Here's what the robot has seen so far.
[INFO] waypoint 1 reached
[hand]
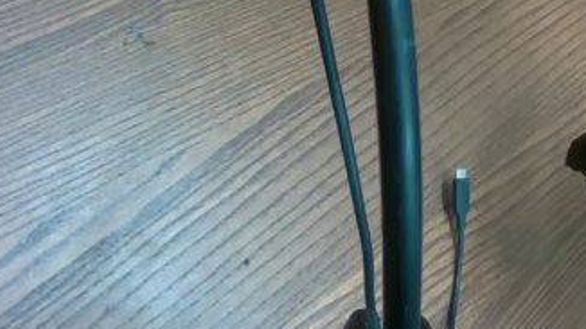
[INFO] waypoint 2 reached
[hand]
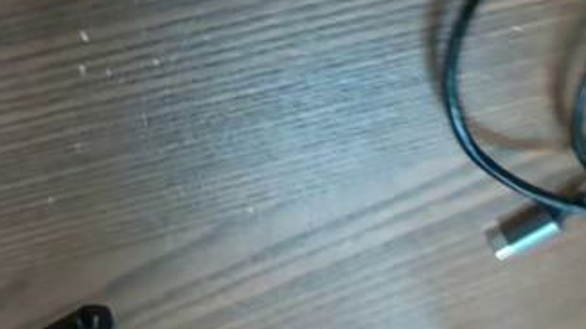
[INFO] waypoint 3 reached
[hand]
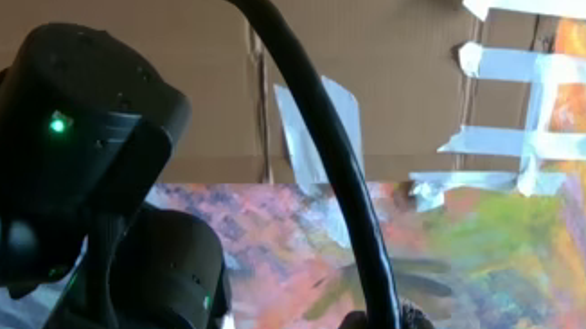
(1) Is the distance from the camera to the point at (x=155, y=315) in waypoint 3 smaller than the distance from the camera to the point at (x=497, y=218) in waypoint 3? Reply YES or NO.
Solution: YES
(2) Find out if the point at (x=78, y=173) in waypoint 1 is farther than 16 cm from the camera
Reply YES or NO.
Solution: YES
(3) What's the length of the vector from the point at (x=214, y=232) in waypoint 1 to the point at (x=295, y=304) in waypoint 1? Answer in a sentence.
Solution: The distance separating the point at (x=214, y=232) in waypoint 1 and the point at (x=295, y=304) in waypoint 1 is roughly 6.3 cm.
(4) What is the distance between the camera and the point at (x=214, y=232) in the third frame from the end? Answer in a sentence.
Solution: The camera sees the point at (x=214, y=232) in the third frame from the end at a depth of 35.2 cm.
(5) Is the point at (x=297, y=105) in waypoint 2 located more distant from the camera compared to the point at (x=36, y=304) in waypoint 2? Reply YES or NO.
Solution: NO
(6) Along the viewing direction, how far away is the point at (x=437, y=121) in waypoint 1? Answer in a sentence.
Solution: The camera is separated from the point at (x=437, y=121) in waypoint 1 by 41.6 cm.
